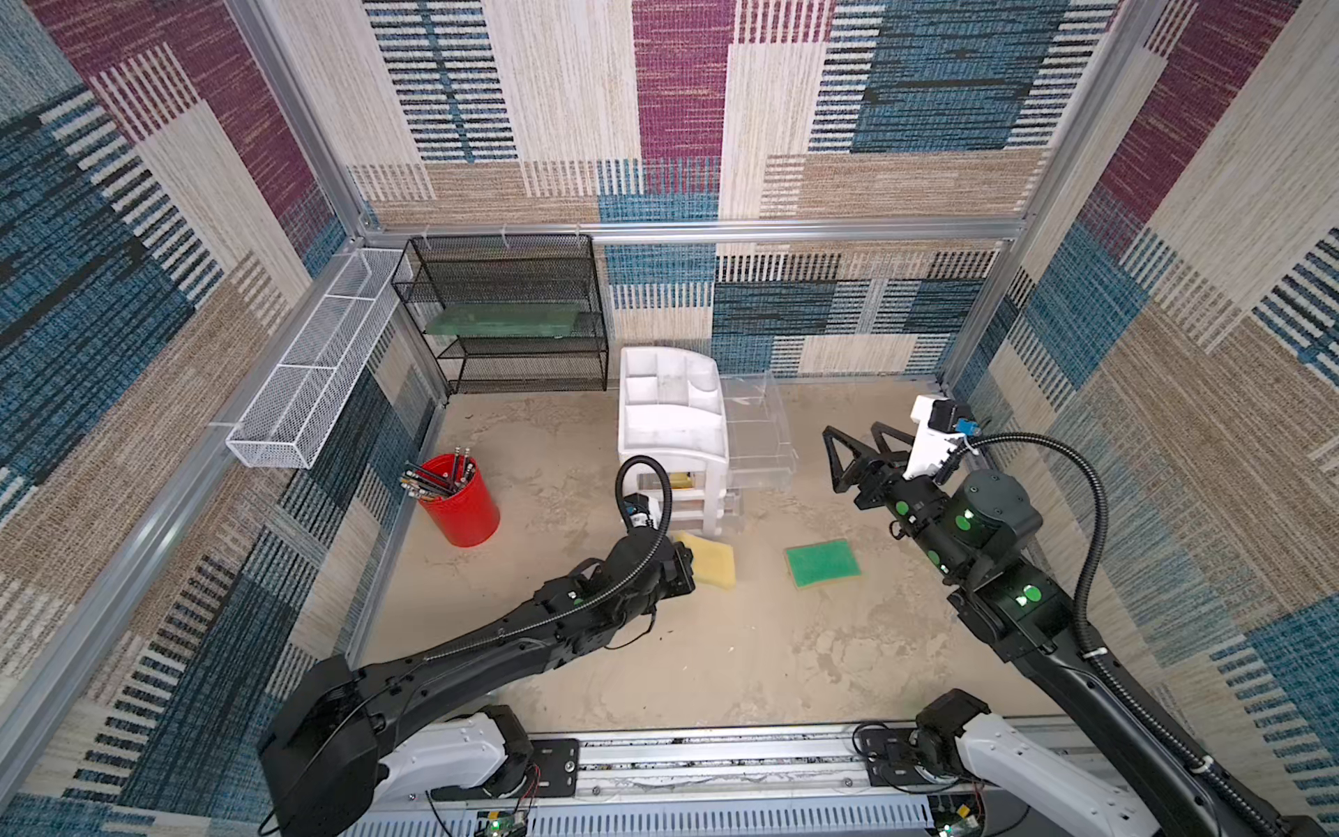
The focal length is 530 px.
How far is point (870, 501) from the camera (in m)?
0.595
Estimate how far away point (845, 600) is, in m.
0.905
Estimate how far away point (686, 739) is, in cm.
78.4
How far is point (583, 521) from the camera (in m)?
1.010
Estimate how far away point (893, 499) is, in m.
0.585
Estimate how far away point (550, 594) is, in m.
0.580
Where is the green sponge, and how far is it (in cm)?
(817, 563), 93.0 cm
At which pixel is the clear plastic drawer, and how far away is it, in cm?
(761, 455), 94.0 cm
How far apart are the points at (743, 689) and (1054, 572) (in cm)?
60.5
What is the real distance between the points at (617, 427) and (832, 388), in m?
0.631
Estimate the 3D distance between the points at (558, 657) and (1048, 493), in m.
0.901
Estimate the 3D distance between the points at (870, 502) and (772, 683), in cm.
39.0
